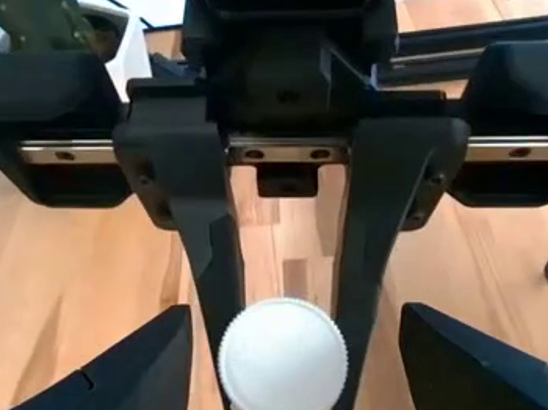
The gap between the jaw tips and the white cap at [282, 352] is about 9 mm.
